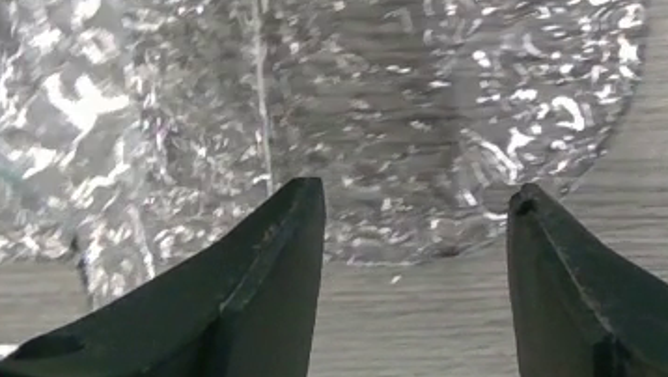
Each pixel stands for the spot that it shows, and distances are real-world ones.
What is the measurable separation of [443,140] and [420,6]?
31mm

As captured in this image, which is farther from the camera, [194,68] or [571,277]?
[194,68]

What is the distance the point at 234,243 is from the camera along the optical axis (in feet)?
0.374

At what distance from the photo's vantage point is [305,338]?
128mm

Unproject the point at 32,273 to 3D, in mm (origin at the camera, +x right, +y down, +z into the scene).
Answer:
(-72, 20, 208)

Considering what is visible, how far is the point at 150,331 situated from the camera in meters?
0.084

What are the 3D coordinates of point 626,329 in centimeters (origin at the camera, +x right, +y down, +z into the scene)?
(2.9, 1.4, 7.9)

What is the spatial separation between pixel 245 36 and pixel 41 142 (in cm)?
5.4

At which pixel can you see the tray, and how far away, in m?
(430, 17), 0.175 m

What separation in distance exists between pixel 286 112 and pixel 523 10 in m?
0.058

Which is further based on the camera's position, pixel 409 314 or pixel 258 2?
pixel 409 314

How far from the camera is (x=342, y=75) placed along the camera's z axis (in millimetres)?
182

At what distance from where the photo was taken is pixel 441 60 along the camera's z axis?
17.8cm

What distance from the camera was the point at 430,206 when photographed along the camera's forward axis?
0.624 ft

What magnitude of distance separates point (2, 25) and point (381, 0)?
0.085 meters

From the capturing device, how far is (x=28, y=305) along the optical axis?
21.1 cm

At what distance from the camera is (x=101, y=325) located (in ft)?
0.288

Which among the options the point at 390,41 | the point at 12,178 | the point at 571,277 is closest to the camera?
the point at 571,277
